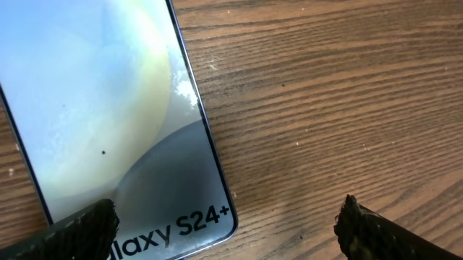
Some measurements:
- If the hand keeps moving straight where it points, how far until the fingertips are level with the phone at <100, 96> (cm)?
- About 2.5 cm.
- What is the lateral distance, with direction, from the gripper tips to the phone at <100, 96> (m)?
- 0.055 m left.
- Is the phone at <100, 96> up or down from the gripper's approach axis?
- Up.
